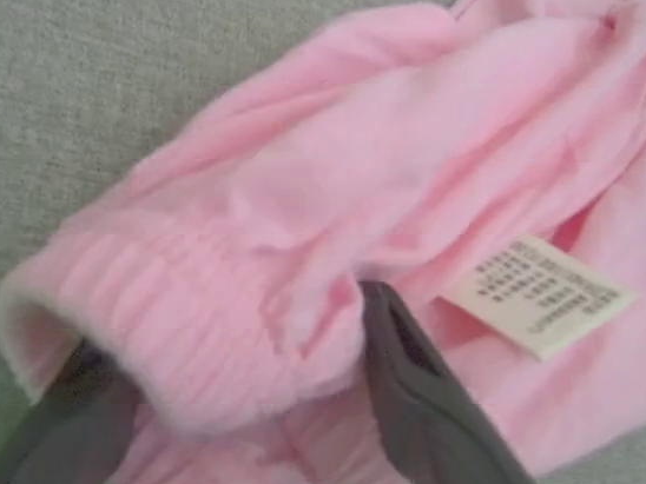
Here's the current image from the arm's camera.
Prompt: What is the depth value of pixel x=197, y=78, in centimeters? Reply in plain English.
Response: Measured from the camera, pixel x=197, y=78 is 12.8 cm away.

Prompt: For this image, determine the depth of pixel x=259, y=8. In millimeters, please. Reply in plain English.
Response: Pixel x=259, y=8 appears at a camera distance of 145 mm.

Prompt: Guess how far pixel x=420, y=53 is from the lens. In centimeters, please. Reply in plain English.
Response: From where the picture was taken, pixel x=420, y=53 is about 14.5 cm away.

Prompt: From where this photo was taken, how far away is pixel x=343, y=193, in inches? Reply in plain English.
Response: The distance from the camera to pixel x=343, y=193 is 4.1 in.

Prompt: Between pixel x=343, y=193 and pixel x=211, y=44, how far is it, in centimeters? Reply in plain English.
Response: A straight line from pixel x=211, y=44 to pixel x=343, y=193 would be 5.5 cm long.

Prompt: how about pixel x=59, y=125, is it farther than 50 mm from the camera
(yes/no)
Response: yes

